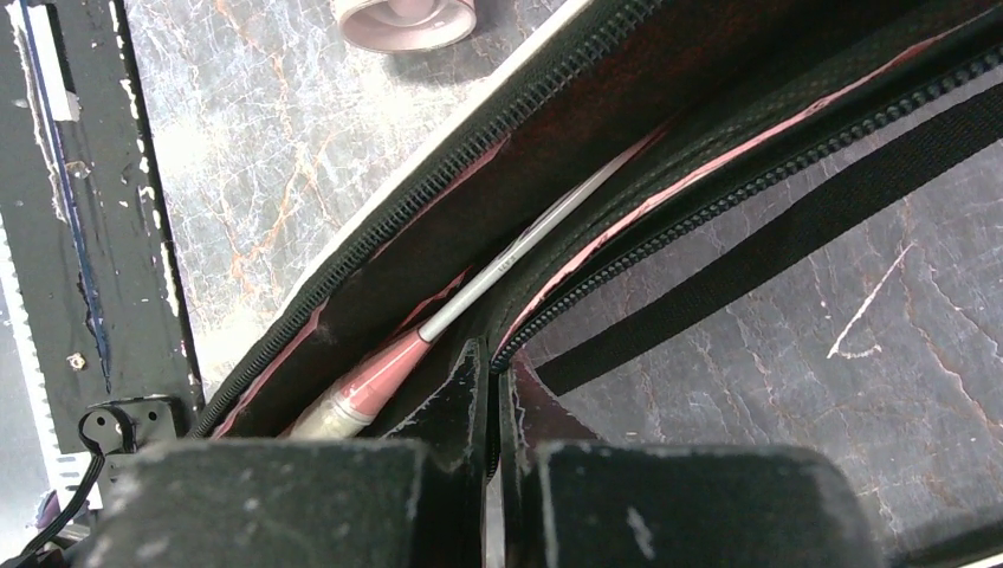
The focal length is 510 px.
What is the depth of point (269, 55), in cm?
29.4
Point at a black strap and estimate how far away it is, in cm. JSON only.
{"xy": [942, 142], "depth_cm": 23.9}
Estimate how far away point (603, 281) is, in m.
0.106
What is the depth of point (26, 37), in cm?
31.7
